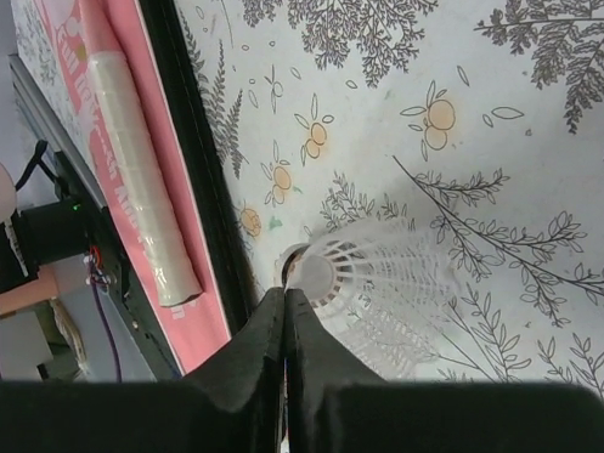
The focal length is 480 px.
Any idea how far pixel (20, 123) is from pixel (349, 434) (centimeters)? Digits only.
83.7
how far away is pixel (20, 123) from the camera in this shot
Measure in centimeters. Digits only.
72.2
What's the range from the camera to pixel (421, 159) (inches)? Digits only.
6.5
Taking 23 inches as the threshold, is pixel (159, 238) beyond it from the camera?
nope
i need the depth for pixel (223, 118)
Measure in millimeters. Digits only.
259
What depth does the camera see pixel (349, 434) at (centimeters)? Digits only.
3.1
